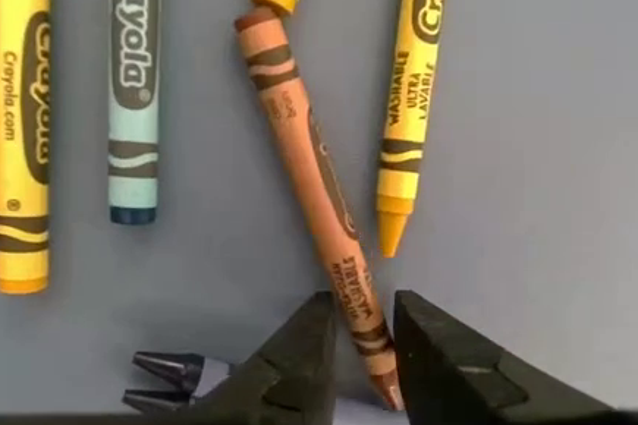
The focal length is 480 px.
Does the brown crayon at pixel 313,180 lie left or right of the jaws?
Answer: Left!
